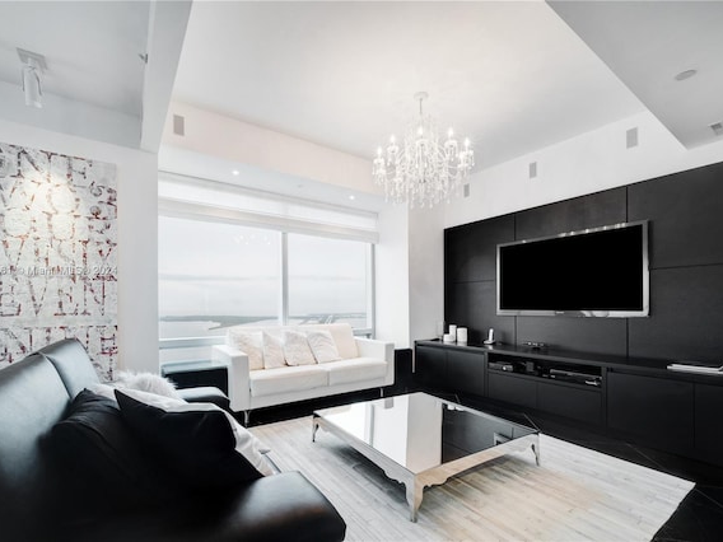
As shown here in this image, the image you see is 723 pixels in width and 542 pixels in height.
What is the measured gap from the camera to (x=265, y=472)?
1.36 m

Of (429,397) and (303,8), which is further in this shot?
(429,397)

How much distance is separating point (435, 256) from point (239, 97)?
320 cm

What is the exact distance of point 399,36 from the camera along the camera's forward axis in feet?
7.72

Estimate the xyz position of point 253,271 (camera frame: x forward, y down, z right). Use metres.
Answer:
(4.60, 0.01, -1.37)

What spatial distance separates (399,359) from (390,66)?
334 cm

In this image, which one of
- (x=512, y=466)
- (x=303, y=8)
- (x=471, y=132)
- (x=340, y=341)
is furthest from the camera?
(x=340, y=341)

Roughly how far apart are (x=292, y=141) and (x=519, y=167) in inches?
107

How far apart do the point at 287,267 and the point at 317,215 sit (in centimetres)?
87

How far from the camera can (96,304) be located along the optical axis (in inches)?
113

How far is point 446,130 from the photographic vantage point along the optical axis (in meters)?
3.65

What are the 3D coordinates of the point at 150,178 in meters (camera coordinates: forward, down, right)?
(3.18, -0.81, -1.86)

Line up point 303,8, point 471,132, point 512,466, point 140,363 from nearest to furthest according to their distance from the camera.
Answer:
point 303,8, point 512,466, point 140,363, point 471,132

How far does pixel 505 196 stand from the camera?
453 centimetres

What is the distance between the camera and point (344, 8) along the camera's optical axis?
6.99ft

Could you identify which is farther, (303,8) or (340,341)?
(340,341)

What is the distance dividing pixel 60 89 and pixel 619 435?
526 cm

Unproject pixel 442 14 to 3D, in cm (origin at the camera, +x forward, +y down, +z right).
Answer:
(217, -154, 48)

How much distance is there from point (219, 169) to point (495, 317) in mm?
3643

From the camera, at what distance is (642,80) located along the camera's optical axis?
214cm

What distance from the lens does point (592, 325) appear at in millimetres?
3575

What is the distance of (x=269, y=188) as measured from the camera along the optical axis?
179 inches

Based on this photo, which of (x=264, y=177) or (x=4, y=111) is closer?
(x=4, y=111)
